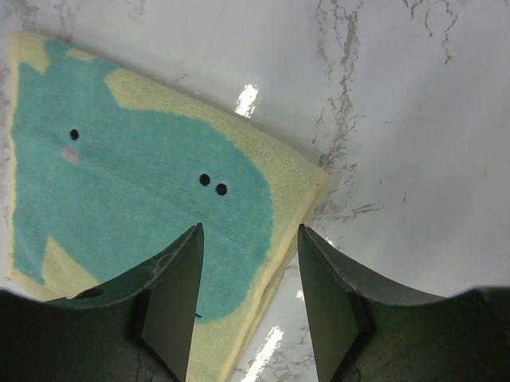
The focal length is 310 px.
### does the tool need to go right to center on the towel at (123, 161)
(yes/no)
No.

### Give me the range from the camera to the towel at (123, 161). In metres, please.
0.238 m or so.

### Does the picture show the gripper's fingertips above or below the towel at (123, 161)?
The gripper's fingertips appear below the towel at (123, 161) in the picture.

